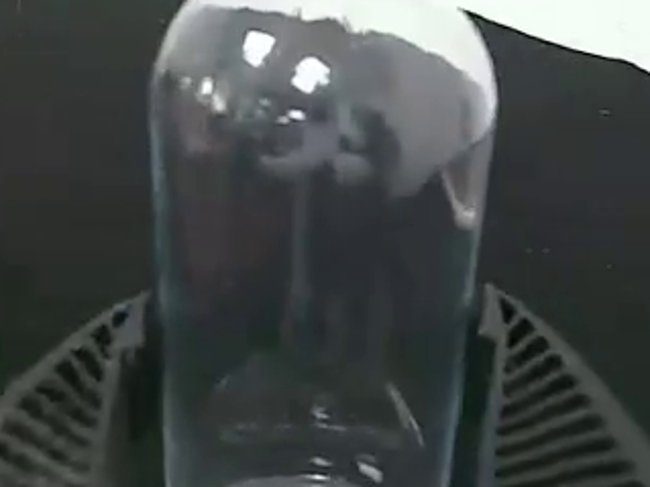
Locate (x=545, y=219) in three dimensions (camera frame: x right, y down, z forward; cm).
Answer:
(5.7, -0.7, 24.4)

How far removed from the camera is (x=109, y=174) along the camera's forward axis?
9.12 inches

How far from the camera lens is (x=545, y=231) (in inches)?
9.40

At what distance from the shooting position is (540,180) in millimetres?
261

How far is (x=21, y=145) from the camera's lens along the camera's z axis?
0.773ft

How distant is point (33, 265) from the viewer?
0.654 ft

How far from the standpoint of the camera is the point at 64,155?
235 millimetres

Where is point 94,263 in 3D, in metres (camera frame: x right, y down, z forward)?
(-0.050, 0.004, 0.201)

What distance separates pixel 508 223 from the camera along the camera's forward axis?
241 mm

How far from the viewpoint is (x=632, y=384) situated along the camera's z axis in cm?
19.7

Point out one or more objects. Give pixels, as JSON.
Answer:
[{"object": "clear uncapped bottle", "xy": [318, 267]}]
